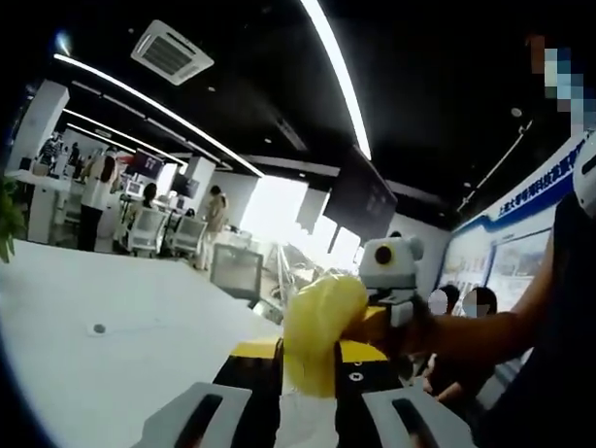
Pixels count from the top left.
Distance (the spot at [164, 145], the spot at [238, 177]) (meters): 2.84
lens-to-spot at [355, 105] distance (meters): 1.61
camera-nearest of the spot at [281, 158] and the spot at [265, 110]: spot at [265, 110]
the spot at [164, 118] range from camera (meters): 3.47
viewer distance to the spot at [270, 121] (meters): 3.13
